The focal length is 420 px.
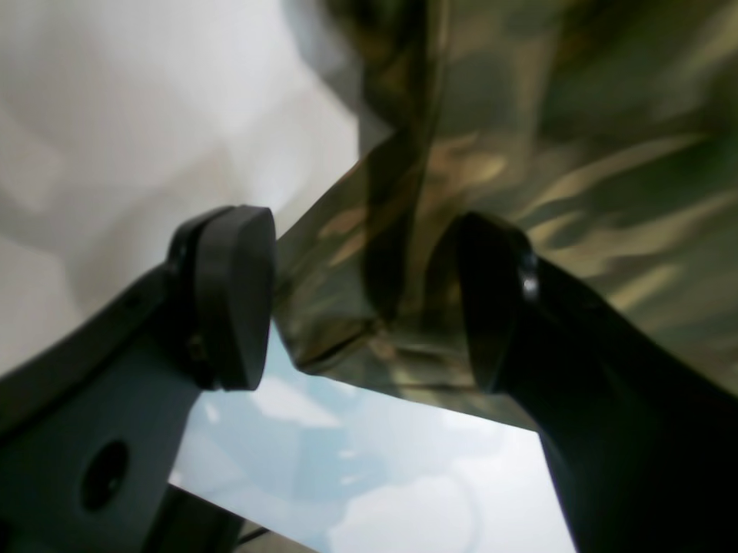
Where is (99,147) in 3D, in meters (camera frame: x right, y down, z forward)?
(-0.095, -0.045, 0.147)

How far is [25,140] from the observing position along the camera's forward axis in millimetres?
146

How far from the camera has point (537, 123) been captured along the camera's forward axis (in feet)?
0.401

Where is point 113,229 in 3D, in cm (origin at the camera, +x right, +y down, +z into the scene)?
(-9.3, -1.7, 15.1)

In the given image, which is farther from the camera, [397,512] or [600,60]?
[397,512]

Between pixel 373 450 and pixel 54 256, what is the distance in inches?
5.58

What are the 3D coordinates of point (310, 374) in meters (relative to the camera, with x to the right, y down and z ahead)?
(-0.021, 0.035, 0.149)

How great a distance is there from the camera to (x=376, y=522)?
0.569 feet

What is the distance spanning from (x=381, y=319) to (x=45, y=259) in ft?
0.412

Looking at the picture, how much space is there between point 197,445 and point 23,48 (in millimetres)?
156

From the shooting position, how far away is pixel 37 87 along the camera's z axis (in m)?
0.143

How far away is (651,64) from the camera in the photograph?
0.124 m

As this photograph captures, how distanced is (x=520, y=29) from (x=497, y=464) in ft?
0.511

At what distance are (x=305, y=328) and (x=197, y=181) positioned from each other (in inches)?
2.57

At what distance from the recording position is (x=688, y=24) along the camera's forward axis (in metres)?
0.120

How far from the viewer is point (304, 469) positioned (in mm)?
169

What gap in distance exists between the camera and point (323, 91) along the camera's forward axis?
14.6 centimetres

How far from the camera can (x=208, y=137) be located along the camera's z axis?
0.147m

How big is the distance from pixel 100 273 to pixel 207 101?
0.074m
